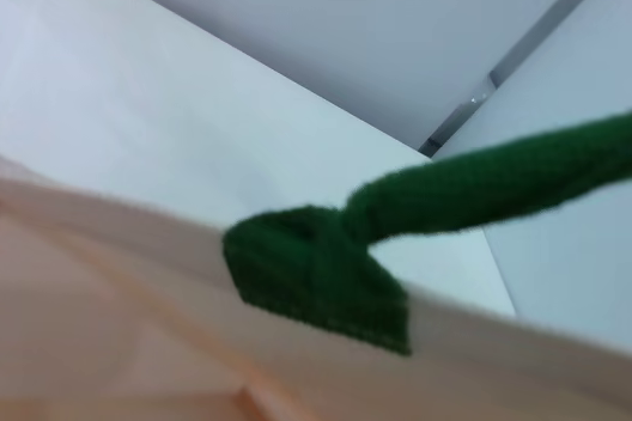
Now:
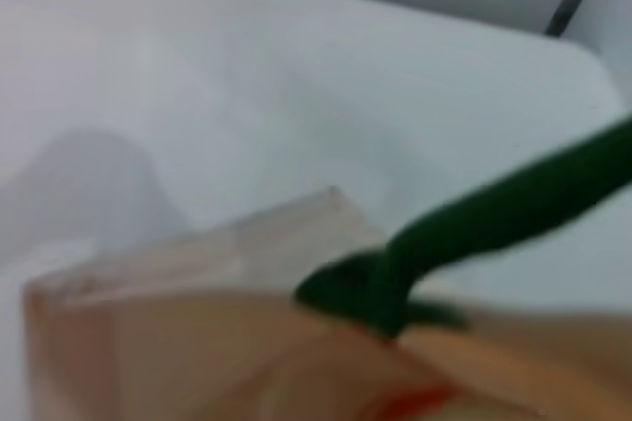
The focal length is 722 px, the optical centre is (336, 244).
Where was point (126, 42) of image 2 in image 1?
[20, 11]
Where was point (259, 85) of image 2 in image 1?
[158, 99]
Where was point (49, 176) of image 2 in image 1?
out of view
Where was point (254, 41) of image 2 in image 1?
[160, 55]
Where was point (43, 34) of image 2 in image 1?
out of view
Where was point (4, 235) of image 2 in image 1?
out of view
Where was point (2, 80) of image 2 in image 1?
out of view
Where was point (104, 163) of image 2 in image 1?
out of view
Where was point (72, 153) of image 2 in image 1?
out of view
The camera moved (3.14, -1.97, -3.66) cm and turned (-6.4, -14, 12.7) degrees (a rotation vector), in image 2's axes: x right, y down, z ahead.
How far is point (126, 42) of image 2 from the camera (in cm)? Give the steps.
Match in image 1: (20, 11)
Lens distortion: small
Corrected for the turn = (20, 11) rotated by (6.4, 14, -12.7) degrees = (156, -4)
Disparity in y = -4 - 42 = -46 px
Pixels from centre = -4 - 244 = -248 px
Depth = (focal length × move down - pixels from centre × move ahead) / disparity = (722 × (-1.97) - (-248) × (-3.66)) / (-46) = (-1422.34 - 907.68) / (-46) = -2330.02 / (-46) = 50.7 cm
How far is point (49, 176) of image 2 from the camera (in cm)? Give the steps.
Match in image 1: out of view, so can't triangulate
Depth by eye ≈ 40.2 cm
